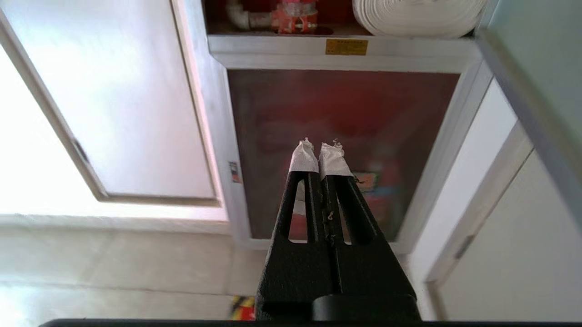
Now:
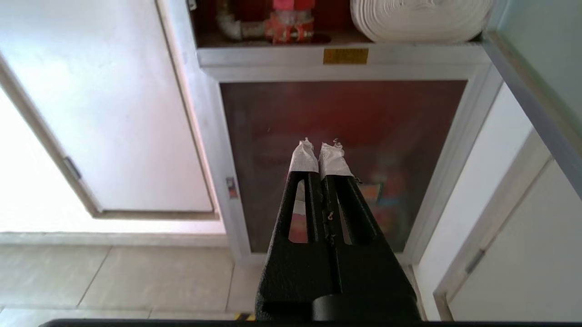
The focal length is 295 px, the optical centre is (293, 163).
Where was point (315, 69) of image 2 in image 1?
[318, 59]
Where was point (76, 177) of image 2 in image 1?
[84, 161]
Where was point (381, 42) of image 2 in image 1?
[380, 35]
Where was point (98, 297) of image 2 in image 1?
[101, 278]
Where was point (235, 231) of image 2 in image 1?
[236, 217]
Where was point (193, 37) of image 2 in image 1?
[204, 25]
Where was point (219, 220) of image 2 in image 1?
[220, 206]
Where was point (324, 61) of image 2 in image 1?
[327, 52]
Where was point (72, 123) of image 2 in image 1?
[82, 107]
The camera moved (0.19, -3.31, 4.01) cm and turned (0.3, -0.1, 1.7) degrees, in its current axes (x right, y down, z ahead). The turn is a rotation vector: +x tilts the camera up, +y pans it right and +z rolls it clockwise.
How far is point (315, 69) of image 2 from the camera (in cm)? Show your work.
Same point in image 1: (318, 59)
Lens distortion: small
With the camera's turn undone = (318, 59) rotated by (-0.3, 0.1, -1.7) degrees = (315, 60)
Disparity in y = 60 - 69 = -9 px, too small to triangulate
Depth by eye: about 61.8 cm
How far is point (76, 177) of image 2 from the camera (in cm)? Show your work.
Same point in image 1: (84, 161)
Lens distortion: small
With the camera's turn undone = (84, 161) rotated by (-0.3, 0.1, -1.7) degrees = (85, 169)
Disparity in x = 85 - 76 = 9 px, too small to triangulate
Depth by eye: about 115.3 cm
